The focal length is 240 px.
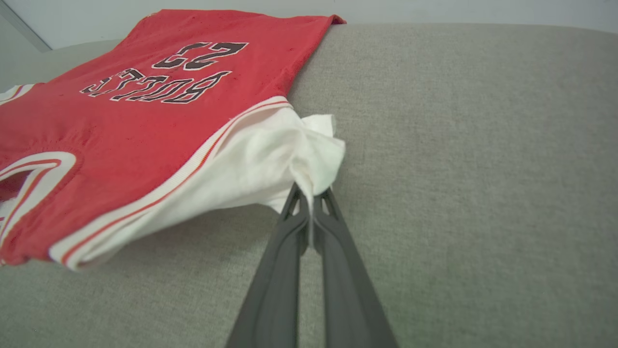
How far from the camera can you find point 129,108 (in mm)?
224

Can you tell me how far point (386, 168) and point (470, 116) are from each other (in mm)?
85

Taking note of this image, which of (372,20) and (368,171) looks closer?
(368,171)

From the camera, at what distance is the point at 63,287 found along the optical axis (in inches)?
5.87

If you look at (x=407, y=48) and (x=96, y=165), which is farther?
(x=407, y=48)

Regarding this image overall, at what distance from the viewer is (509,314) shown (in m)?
0.110

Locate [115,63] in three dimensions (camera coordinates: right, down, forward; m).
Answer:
(-0.261, -0.147, 0.309)

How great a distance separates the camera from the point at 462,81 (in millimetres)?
203

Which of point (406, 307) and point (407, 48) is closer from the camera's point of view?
point (406, 307)

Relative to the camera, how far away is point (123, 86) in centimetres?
25.5

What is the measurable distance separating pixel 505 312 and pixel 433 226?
5.2 centimetres

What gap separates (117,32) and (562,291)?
91.8 centimetres

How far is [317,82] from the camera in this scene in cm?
22.4

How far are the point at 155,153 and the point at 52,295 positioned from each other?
11.7cm

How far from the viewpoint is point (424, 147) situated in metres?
0.167

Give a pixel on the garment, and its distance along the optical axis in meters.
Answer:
(145, 120), 0.210 meters

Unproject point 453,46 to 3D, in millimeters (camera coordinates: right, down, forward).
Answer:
(153, -131, 241)

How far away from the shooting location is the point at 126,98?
23.6cm
